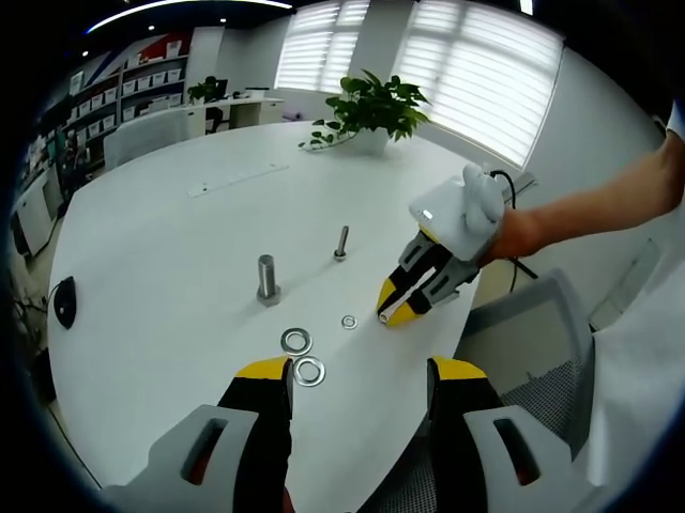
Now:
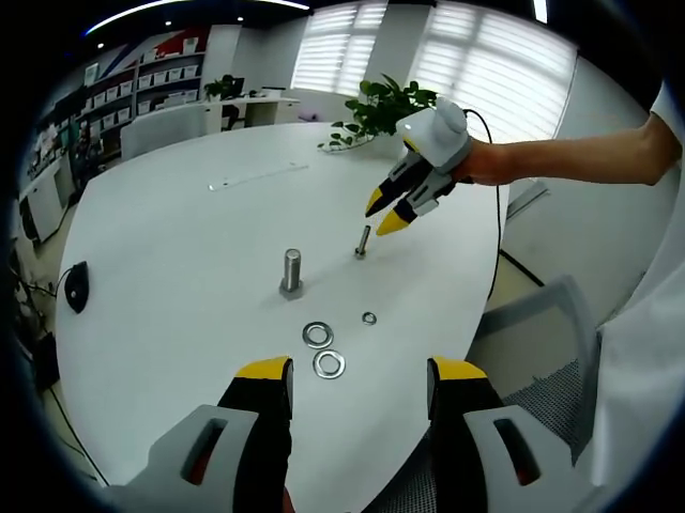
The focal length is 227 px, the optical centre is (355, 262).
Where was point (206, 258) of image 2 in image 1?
[185, 267]
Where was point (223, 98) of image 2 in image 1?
[206, 101]
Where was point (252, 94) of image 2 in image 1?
[235, 95]
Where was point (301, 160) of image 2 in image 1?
[281, 161]
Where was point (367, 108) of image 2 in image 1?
[348, 105]
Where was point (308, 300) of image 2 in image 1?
[286, 306]
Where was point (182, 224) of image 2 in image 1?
[163, 234]
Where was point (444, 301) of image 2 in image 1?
hidden
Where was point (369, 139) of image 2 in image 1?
[351, 136]
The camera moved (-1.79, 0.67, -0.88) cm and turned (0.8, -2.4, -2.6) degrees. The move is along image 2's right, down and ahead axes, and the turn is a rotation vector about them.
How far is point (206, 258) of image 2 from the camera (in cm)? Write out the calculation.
Same point in image 1: (185, 267)
Lens distortion: too large to triangulate
Depth ≈ 29.5 cm
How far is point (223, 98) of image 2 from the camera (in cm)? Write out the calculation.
Same point in image 1: (206, 101)
Lens distortion: too large to triangulate
Depth ≈ 237.8 cm
